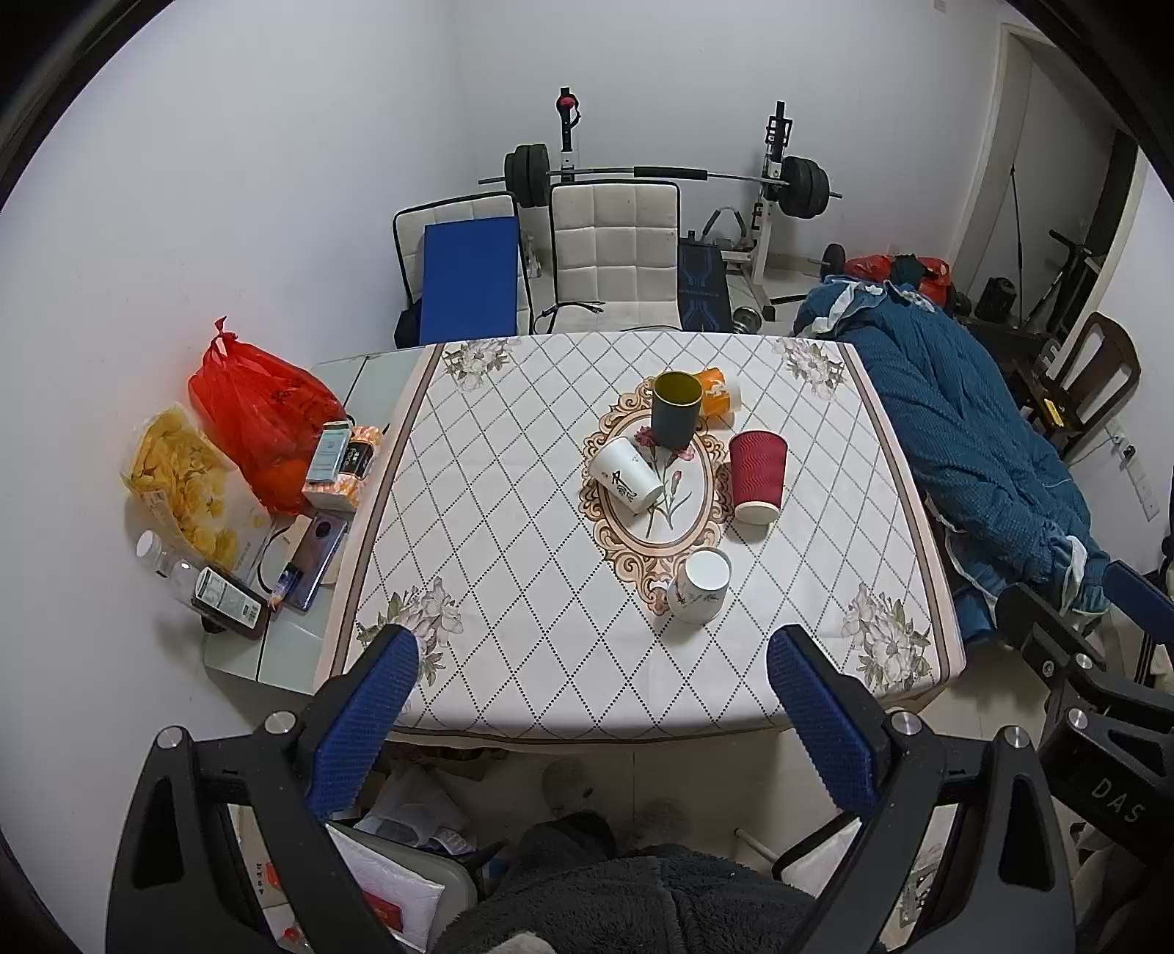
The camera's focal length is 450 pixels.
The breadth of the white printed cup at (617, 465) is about 61 mm.
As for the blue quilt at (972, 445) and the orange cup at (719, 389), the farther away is the blue quilt.
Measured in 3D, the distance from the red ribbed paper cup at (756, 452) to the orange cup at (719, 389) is 132 mm.
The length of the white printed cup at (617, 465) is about 99 mm.
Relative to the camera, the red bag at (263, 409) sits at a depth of 559 mm.
